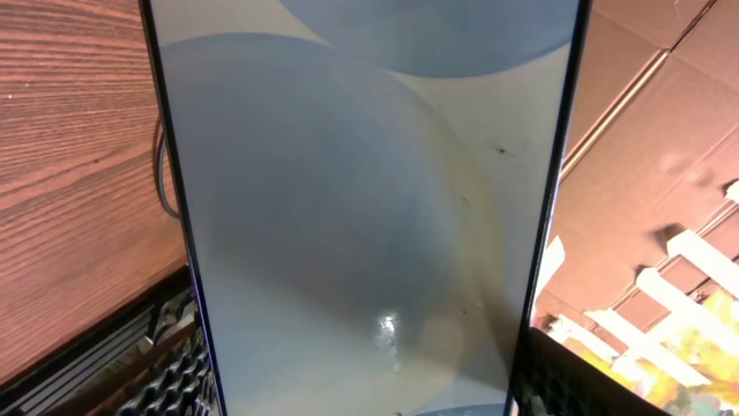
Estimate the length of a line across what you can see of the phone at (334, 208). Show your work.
Real span ≈ 7.4 cm
Endpoints: (180, 208), (551, 208)
Span in pixels = 551 - 180 = 371 px
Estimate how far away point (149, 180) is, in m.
0.307
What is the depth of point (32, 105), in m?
0.192
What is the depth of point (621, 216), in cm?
82.7
